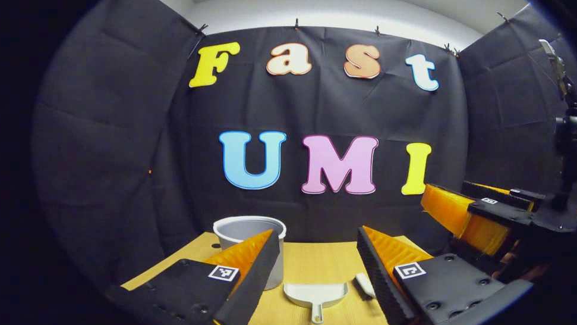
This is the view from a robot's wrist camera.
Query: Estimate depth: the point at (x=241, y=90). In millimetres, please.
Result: approximately 971 millimeters
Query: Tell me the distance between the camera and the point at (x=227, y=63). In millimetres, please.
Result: approximately 981 millimeters
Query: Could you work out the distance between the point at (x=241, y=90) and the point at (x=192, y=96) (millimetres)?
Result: approximately 337 millimeters
